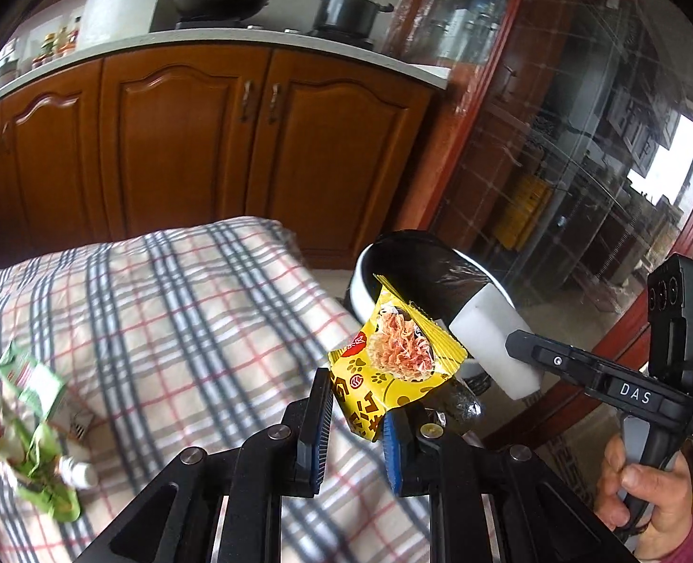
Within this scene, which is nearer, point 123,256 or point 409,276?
point 123,256

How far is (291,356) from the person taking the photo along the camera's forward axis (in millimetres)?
229

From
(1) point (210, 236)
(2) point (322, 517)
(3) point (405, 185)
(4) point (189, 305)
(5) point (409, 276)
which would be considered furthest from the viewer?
(3) point (405, 185)

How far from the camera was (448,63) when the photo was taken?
72.0 centimetres

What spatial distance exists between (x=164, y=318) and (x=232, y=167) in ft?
2.00

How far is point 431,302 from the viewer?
0.42 m

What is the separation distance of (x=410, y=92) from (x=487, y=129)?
0.762 ft

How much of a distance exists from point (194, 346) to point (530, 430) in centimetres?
58.3

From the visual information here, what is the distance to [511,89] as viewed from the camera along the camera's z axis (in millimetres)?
547

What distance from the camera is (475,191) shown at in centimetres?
65.5

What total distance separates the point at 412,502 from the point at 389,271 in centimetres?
27.9

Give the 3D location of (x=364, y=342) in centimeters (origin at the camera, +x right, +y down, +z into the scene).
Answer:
(0.7, 2.4, 11.6)

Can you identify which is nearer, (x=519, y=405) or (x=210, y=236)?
(x=210, y=236)

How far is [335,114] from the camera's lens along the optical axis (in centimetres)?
68.7

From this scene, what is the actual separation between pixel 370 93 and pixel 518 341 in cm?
73.9

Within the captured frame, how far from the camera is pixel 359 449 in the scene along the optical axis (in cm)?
17.9

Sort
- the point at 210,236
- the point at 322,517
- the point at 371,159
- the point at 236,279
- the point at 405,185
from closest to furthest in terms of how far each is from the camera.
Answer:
the point at 322,517
the point at 236,279
the point at 210,236
the point at 371,159
the point at 405,185

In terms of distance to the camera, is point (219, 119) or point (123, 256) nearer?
point (123, 256)

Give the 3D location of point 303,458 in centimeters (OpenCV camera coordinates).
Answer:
(-1.2, 4.7, 6.7)

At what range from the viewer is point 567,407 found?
1.202 feet

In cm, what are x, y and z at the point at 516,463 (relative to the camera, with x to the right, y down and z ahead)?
(4.4, 4.6, 5.6)

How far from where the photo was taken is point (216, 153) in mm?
670

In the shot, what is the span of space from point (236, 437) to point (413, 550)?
146 mm
